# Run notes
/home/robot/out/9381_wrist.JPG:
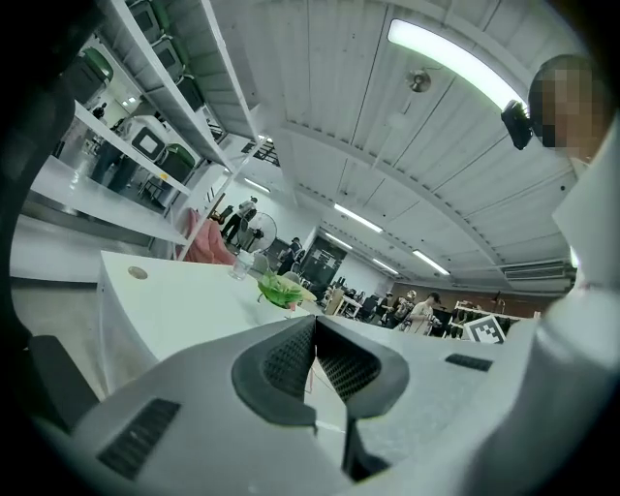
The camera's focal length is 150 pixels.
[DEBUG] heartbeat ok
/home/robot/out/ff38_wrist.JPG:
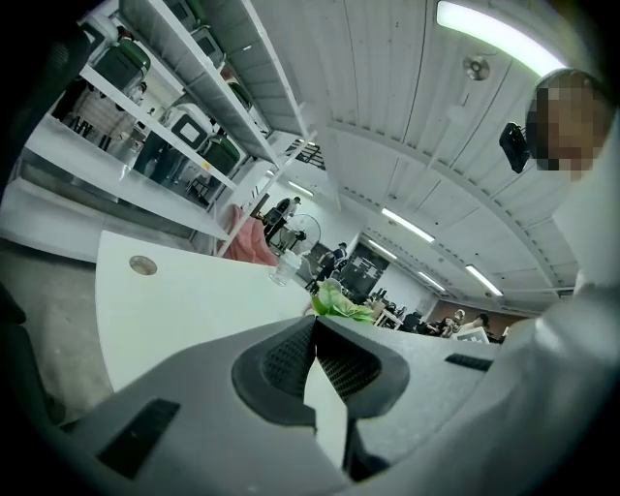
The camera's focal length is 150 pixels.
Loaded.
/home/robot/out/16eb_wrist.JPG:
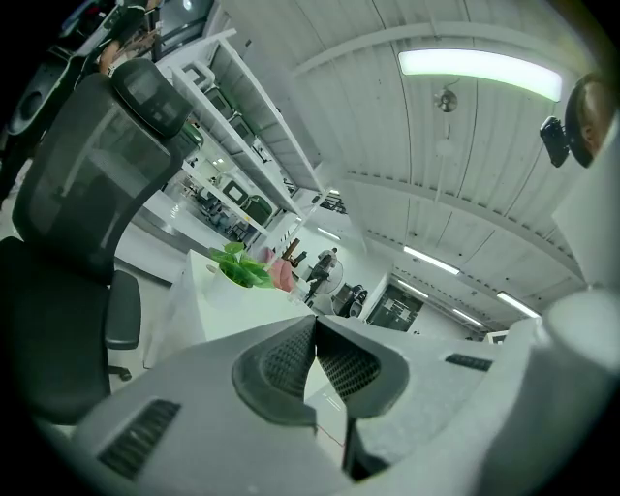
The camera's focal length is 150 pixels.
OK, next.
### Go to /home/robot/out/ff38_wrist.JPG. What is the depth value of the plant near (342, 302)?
0.34 meters.

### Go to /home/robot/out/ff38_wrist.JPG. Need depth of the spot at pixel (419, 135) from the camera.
1.33 meters.

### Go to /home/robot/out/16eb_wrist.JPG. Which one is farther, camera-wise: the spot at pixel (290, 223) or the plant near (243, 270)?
The spot at pixel (290, 223).

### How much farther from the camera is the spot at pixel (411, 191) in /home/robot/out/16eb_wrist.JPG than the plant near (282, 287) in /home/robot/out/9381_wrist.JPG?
1.33 meters.

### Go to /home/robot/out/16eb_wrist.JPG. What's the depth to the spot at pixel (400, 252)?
3.57 meters.

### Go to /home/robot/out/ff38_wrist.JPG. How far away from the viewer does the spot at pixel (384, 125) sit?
1.53 meters.

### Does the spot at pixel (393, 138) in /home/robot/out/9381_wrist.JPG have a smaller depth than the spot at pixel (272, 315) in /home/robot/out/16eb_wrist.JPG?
No.

